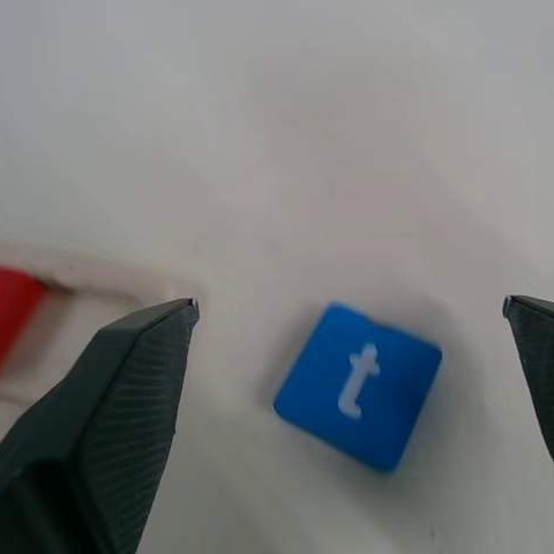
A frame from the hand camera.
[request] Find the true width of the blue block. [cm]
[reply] 3.3 centimetres
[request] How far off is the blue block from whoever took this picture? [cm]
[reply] 11.5 centimetres
